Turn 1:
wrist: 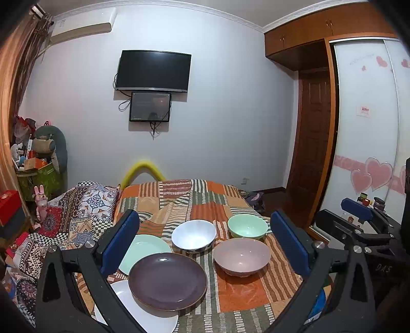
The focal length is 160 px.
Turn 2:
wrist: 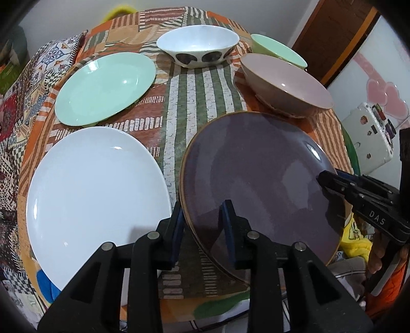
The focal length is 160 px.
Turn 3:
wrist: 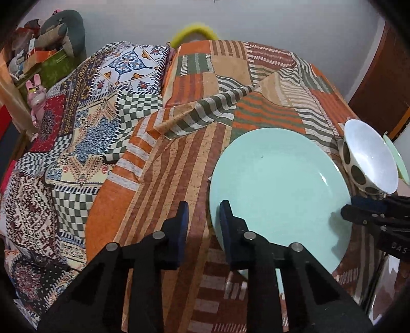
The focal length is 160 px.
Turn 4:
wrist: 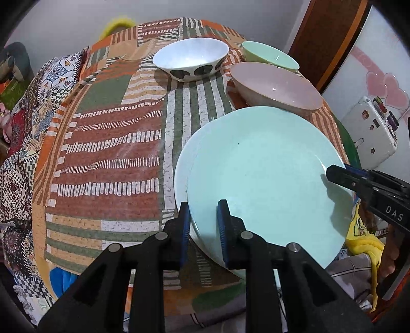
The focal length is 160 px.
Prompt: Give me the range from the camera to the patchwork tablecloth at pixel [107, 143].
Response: Around 0.196 m

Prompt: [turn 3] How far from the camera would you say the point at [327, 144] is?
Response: Around 0.198 m

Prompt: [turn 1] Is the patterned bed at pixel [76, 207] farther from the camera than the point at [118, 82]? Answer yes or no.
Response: No

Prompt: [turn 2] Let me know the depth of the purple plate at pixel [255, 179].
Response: Around 0.147 m

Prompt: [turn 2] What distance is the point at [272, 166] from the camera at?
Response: Around 0.157 m

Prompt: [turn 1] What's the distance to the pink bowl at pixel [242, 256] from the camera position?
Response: Around 0.405 m

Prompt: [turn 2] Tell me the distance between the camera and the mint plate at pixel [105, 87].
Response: Around 0.194 m

